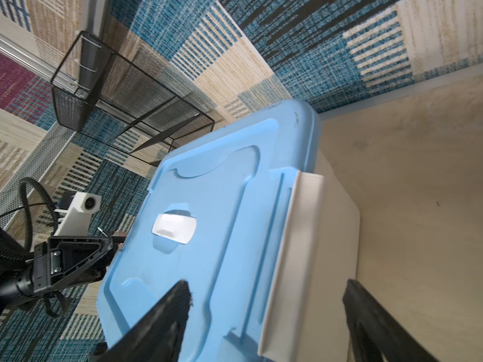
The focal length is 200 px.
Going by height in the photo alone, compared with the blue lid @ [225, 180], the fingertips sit lower.
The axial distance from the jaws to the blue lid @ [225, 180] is 4.4 in.
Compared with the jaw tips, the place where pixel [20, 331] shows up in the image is lower.
